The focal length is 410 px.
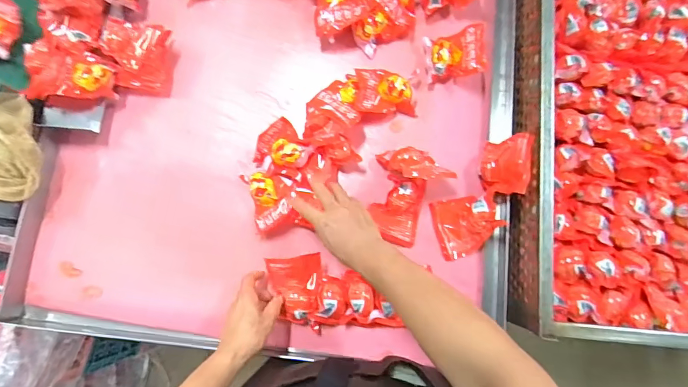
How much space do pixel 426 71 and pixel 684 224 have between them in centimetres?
48.2

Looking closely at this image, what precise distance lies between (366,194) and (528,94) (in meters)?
0.310

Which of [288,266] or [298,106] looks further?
[298,106]

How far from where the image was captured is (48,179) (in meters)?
0.734

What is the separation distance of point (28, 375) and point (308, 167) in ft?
2.080

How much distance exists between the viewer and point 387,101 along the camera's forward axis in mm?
688

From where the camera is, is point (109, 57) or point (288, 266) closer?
point (288, 266)

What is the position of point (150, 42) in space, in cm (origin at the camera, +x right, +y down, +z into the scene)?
(-34.1, -26.7, 71.6)

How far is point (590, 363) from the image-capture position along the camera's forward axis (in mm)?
1738

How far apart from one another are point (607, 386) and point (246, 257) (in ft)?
5.822

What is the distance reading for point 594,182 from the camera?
2.162 ft

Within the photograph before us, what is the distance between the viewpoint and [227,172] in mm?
731

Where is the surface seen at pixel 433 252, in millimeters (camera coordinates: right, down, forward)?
(149, 98, 675)

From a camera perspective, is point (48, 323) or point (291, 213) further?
point (48, 323)

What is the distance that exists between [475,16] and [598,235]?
43.0cm

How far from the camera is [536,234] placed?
23.01 inches

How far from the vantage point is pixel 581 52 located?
0.688m

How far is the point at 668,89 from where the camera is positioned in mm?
687

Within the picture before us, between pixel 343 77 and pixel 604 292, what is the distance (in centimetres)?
55.4

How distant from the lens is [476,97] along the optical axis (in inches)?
27.85

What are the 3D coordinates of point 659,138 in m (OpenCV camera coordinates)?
(0.508, -0.088, 0.655)
